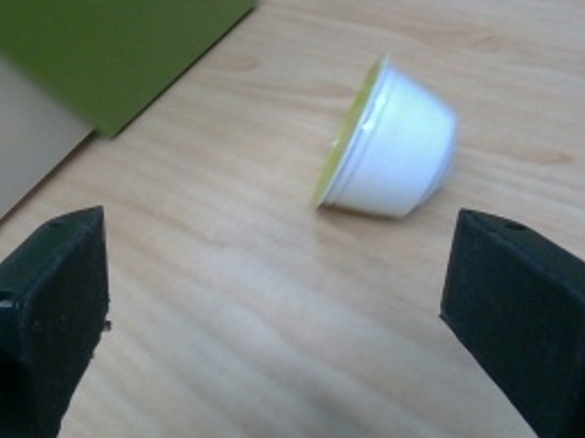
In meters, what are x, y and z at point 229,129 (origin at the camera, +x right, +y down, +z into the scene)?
(-0.028, -0.038, 0.209)

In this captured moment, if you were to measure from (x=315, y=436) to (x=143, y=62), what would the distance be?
0.16 meters

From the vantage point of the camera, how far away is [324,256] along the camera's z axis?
0.17 meters

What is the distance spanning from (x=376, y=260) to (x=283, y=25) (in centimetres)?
15.1

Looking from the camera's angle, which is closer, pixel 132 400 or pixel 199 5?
pixel 132 400

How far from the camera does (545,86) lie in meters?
0.22

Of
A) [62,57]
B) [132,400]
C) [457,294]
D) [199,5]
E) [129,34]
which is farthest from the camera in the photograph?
[199,5]

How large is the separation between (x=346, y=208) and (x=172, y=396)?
0.288 feet

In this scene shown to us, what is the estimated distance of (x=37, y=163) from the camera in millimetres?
182

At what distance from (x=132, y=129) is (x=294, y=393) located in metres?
0.14

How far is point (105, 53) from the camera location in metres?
0.18

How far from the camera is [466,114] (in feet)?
0.69

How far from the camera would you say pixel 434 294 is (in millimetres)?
159

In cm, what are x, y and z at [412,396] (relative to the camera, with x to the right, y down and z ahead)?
(3.2, 4.9, 14.0)

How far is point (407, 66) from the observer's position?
0.23 meters

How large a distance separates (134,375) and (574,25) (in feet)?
0.81

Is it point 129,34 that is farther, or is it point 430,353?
point 129,34

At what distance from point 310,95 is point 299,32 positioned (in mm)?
52

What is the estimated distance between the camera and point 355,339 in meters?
0.15

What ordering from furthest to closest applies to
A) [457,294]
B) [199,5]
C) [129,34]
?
[199,5]
[129,34]
[457,294]

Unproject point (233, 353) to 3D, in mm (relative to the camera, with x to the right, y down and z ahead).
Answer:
(-18, 41, 148)

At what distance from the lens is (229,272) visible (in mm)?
165

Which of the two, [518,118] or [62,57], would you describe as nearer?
[62,57]
